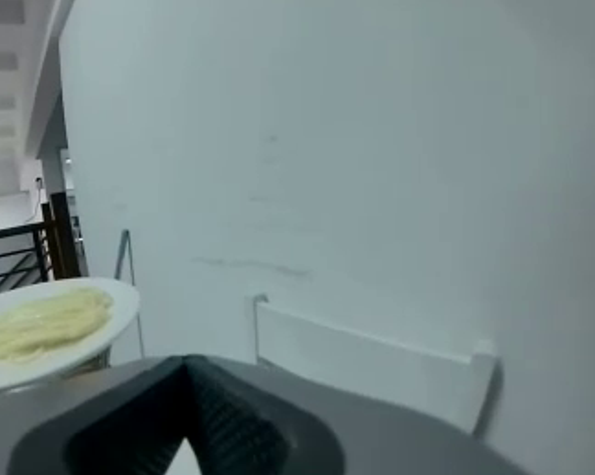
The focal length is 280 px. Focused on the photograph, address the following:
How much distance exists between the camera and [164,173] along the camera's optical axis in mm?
576

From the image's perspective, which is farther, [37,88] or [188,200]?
[37,88]

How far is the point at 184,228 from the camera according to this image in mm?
575

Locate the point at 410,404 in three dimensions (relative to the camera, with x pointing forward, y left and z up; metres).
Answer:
(0.325, -0.146, -0.196)

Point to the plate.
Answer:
(24, 336)

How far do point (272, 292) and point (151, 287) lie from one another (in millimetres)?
471

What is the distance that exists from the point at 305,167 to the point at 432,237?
0.176m

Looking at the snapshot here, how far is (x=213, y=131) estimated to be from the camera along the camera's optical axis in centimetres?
45.6

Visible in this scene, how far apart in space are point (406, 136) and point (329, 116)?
0.096m

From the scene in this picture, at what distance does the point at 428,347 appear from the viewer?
0.325 m

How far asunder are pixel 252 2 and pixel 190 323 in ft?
2.240

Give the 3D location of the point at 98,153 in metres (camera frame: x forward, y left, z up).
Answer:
(0.809, 0.715, 0.316)

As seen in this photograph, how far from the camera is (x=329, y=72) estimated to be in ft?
1.063

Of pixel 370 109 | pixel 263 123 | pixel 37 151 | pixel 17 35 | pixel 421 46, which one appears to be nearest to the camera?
pixel 421 46

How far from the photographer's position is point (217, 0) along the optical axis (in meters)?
0.373

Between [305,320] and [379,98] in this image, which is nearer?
[379,98]

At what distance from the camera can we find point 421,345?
0.327m

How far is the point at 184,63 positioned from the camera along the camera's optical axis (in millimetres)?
454
